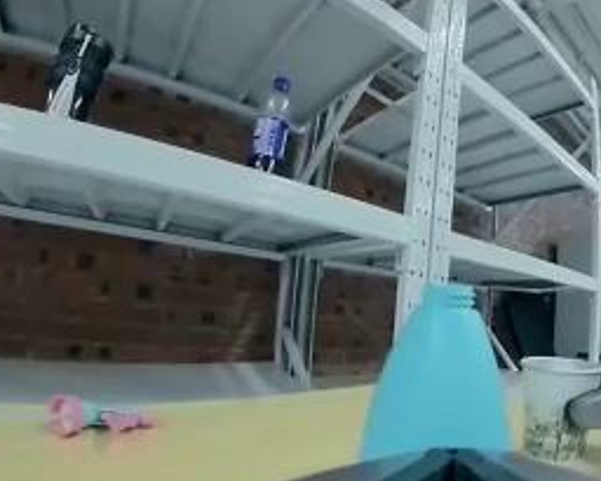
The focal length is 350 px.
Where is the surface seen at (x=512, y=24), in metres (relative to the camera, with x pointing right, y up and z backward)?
(0.635, 0.760, -0.954)

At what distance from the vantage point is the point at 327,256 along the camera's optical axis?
3.733 feet

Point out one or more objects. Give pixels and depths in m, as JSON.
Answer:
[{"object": "container", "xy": [440, 374], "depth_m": 0.134}]

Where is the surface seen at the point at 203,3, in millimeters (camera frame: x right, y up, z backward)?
(-240, 495, -742)

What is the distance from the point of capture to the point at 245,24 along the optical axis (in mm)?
799

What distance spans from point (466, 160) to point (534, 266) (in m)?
0.525

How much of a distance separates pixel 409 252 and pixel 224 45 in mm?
695

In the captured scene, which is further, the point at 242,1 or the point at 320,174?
the point at 320,174

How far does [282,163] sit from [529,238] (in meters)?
1.650

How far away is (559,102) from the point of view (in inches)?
47.86

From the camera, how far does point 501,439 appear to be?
0.127 m

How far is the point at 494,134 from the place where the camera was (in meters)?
0.968

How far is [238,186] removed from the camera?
50.0cm

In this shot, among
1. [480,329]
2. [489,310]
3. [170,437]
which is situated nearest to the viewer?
[480,329]

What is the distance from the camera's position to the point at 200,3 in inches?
28.98

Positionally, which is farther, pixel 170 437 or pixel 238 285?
pixel 238 285

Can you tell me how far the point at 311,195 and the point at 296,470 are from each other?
38.1cm

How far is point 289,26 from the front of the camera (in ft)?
2.501
